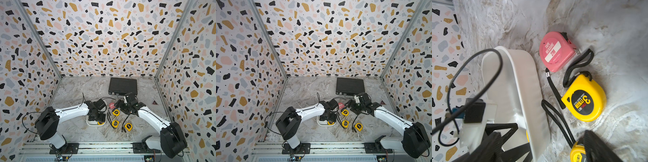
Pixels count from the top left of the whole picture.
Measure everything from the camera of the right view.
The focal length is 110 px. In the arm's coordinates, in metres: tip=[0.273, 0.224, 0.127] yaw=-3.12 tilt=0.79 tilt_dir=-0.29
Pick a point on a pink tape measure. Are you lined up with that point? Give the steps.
Pink tape measure: pixel (556, 51)
Where the gripper would land if lowered vertically: (587, 101)
Offset right in the picture ~ -0.060 m
Offset up in the picture ~ 0.060 m
Picture right, in the arm's axes = (cos(yaw), sin(yaw)) = (cos(-3.12), sin(-3.12)) = (-1.000, -0.022)
Picture up, in the arm's axes = (-sin(yaw), cos(yaw)) = (0.022, -1.000)
Move = offset right * picture right + offset up * picture up = -0.060 * (-1.000, -0.022) + 0.060 * (0.022, -1.000) = (0.061, -0.059) m
Goal = tip + move = (0.273, 0.224) + (0.061, -0.059) = (0.334, 0.165) m
Length of the move = sqrt(0.061**2 + (-0.059)**2) = 0.085 m
Lined up (within 0.02 m)? 0.085 >= 0.02, so no
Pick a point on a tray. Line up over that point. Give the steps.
Tray: pixel (524, 81)
Where the gripper would land if lowered vertically: (587, 101)
Offset right in the picture ~ -0.106 m
Offset up in the picture ~ 0.009 m
Picture right, in the arm's axes = (cos(yaw), sin(yaw)) = (cos(-3.12), sin(-3.12)) = (-1.000, -0.022)
Picture up, in the arm's axes = (-sin(yaw), cos(yaw)) = (0.022, -1.000)
Move = offset right * picture right + offset up * picture up = -0.106 * (-1.000, -0.022) + 0.009 * (0.022, -1.000) = (0.106, -0.007) m
Goal = tip + move = (0.273, 0.224) + (0.106, -0.007) = (0.379, 0.217) m
Length of the move = sqrt(0.106**2 + (-0.007)**2) = 0.106 m
Lined up before moving (within 0.02 m)? 0.106 >= 0.02, so no
